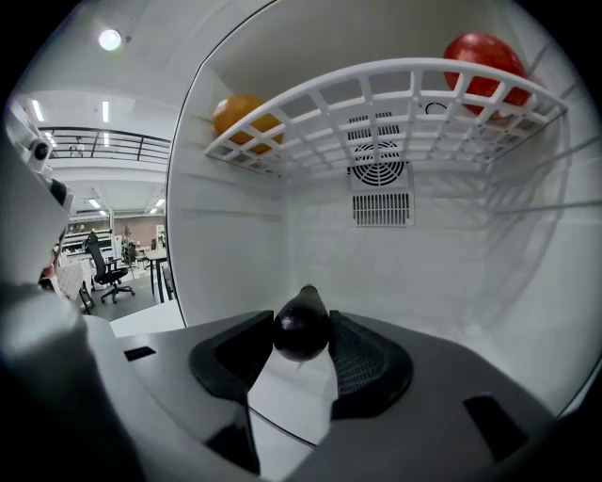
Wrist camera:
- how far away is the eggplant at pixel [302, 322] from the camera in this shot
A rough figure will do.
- about 9 cm
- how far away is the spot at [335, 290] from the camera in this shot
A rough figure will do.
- about 23 cm
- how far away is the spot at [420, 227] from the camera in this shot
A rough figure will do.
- about 16 cm
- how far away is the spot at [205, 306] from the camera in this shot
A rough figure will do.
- about 14 cm
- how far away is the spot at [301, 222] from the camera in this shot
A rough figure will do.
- about 25 cm
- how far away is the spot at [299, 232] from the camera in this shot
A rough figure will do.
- about 25 cm
